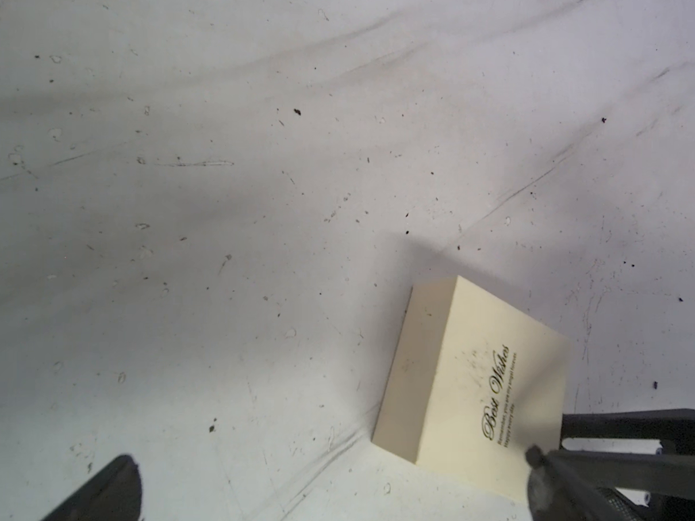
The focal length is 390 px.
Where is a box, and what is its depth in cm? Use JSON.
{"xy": [476, 386], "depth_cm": 17.3}
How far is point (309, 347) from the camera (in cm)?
18.1
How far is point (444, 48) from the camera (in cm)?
25.4
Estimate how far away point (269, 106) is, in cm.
19.4
